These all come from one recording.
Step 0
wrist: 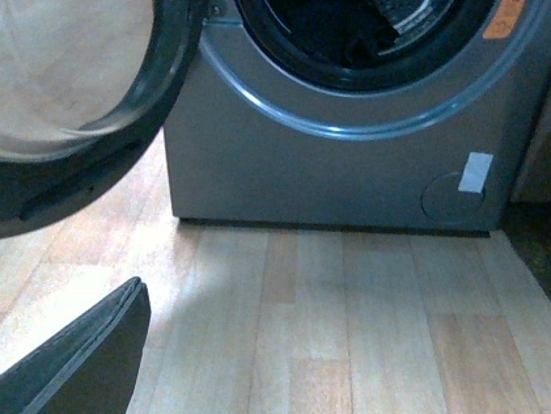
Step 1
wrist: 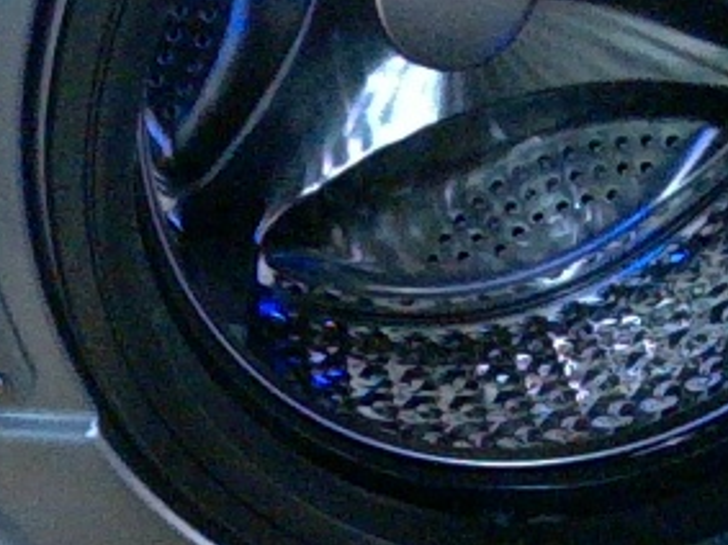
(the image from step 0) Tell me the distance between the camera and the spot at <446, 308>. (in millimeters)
835 mm
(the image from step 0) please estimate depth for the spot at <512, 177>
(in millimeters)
897 mm
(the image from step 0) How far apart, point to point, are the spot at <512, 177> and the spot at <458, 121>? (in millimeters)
163 mm
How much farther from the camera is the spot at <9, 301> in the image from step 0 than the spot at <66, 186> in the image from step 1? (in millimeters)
516 mm
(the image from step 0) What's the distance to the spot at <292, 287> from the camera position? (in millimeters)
868 mm
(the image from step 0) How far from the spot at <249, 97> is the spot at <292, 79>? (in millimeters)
76 mm
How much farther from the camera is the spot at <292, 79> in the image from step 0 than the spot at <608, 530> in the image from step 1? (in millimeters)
368 mm
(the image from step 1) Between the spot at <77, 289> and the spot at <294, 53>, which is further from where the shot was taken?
the spot at <294, 53>
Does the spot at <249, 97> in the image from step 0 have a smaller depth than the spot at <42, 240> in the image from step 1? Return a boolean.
false
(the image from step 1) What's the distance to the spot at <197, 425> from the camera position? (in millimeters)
366 mm
